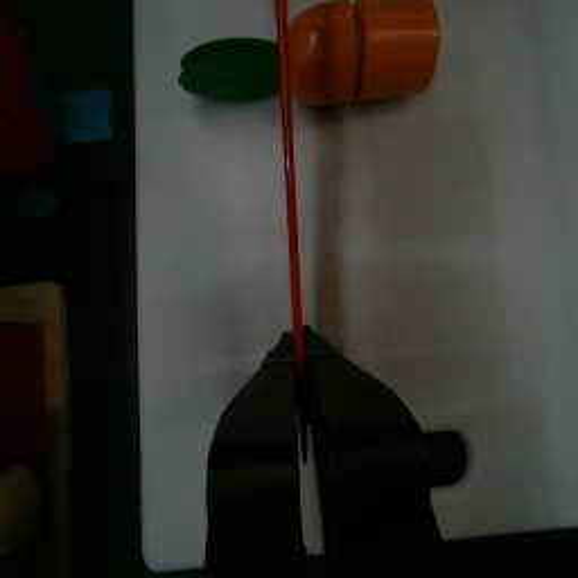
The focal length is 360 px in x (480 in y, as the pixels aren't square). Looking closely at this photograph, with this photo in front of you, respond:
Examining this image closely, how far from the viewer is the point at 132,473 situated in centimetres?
19.8

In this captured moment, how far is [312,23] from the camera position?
185mm

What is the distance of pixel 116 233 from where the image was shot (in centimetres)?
21.1

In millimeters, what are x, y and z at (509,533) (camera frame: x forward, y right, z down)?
(198, 125, 103)

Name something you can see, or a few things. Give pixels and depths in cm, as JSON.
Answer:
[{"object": "carrot", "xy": [369, 50], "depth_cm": 18.5}]

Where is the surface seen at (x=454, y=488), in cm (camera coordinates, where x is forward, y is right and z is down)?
(19.9, 9.4, 8.4)

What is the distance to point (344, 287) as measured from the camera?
209 mm

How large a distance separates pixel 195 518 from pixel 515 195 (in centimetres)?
24.0

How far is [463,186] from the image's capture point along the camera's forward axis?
0.22m

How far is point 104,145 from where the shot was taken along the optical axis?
21.6 centimetres

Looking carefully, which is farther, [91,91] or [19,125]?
[91,91]

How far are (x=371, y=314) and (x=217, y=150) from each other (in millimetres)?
118

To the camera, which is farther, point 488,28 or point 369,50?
point 488,28

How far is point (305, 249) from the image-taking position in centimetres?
21.0

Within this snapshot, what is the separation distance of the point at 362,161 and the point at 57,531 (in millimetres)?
228

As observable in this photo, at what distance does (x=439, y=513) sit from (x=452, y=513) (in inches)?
5.91

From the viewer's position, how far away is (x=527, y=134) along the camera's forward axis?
224mm
